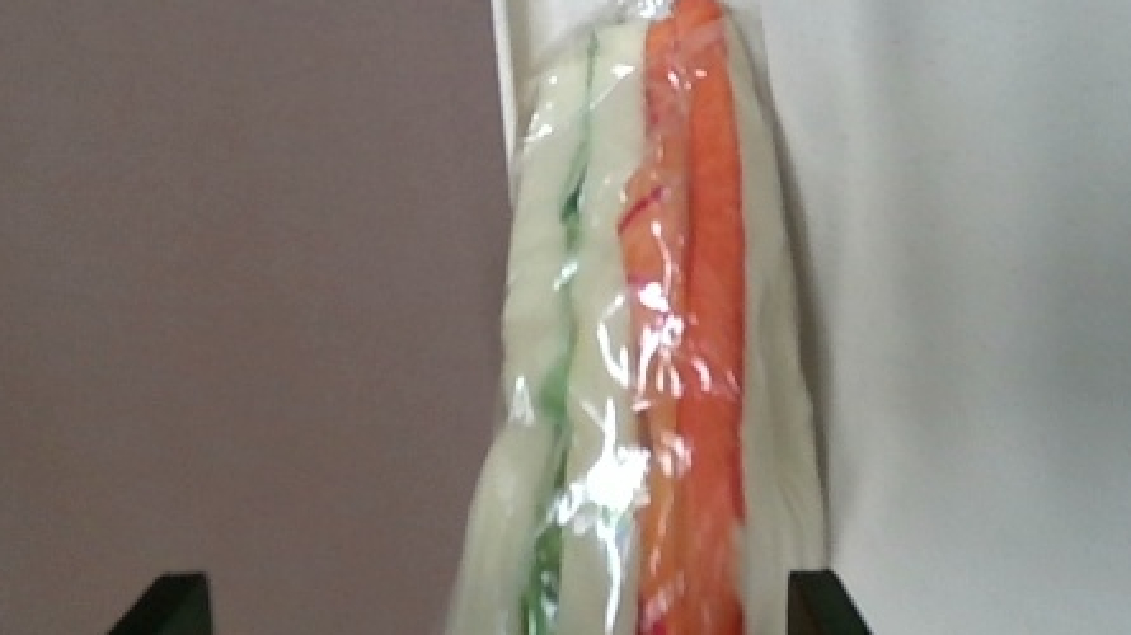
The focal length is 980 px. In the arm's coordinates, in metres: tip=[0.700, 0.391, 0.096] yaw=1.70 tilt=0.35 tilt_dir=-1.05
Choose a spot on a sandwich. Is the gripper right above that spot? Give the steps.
Sandwich: at (634, 397)
Spot straight below the gripper: (553, 515)
Gap right in the picture ≈ 0.012 m
Gap up in the picture ≈ 0.019 m
Picture right, in the arm's axes = (cos(yaw), sin(yaw)) = (cos(1.70), sin(1.70)) = (-0.129, 0.992)
Picture up, in the arm's axes = (-sin(yaw), cos(yaw)) = (-0.992, -0.129)
Move = gap right × picture right + gap up × picture up = 0.012 × (-0.129, 0.992) + 0.019 × (-0.992, -0.129) = (-0.020, 0.009) m
New position = tip + move = (0.700, 0.391) + (-0.020, 0.009) = (0.680, 0.400) m
Distance to move = √((-0.020)² + 0.009²) = 0.022 m
Lined up (within 0.02 m)? 0.022 ≥ 0.02, so no
